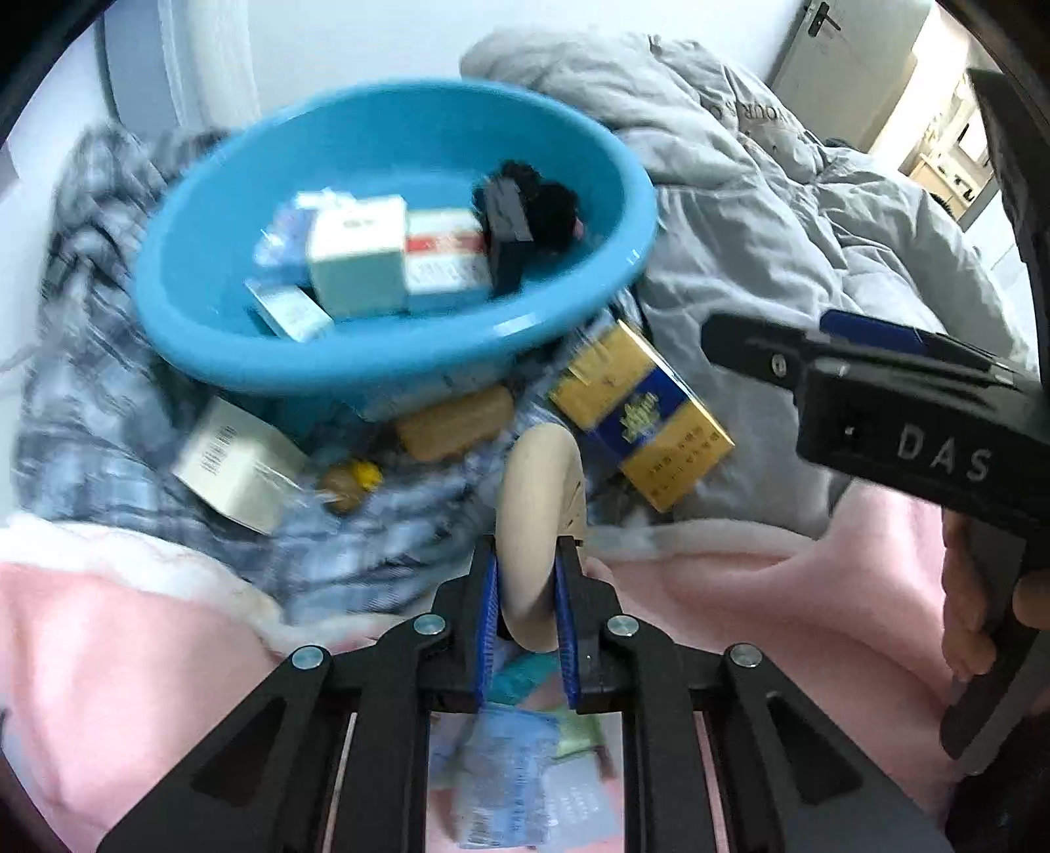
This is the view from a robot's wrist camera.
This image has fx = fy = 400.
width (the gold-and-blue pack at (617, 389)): 2.0 inches
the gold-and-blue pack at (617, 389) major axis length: 3.5 inches
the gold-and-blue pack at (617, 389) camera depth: 7.6 inches
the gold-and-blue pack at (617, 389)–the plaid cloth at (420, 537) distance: 4.8 inches
